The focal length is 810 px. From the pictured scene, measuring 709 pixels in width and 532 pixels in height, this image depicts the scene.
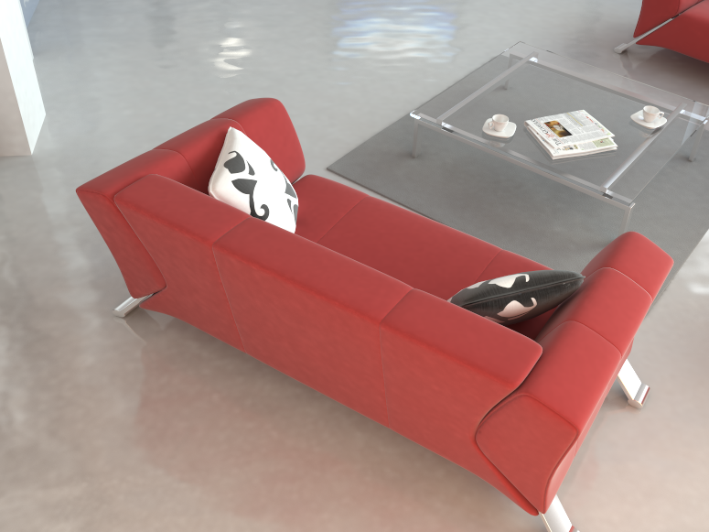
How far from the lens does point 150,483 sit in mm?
2677

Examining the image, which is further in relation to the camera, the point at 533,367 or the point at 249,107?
the point at 249,107

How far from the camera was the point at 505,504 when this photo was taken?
263 cm

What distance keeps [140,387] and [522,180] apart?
6.93 ft

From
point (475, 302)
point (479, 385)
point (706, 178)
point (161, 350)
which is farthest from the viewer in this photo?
point (706, 178)

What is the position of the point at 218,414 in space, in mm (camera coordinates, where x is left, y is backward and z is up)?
(478, -2894, -520)

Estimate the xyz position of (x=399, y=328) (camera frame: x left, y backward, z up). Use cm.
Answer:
(-12, -220, -17)

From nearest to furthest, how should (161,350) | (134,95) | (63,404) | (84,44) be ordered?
(63,404)
(161,350)
(134,95)
(84,44)

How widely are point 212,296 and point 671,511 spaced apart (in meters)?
1.66

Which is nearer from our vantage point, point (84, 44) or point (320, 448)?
point (320, 448)

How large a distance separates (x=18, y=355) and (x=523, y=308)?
6.21 ft

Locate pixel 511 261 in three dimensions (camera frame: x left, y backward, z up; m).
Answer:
(-0.58, -2.95, 0.02)

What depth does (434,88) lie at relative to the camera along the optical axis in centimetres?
476

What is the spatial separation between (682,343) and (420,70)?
246cm

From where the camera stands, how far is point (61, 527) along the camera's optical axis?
2.55m

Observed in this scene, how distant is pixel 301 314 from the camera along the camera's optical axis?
242 centimetres

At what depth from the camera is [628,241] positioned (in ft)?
8.49

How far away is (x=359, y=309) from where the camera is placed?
7.38ft

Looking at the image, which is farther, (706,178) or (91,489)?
(706,178)

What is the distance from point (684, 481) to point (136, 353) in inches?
79.2

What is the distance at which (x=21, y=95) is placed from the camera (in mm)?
3978

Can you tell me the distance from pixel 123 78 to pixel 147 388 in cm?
240

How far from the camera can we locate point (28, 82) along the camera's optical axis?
4.11 m
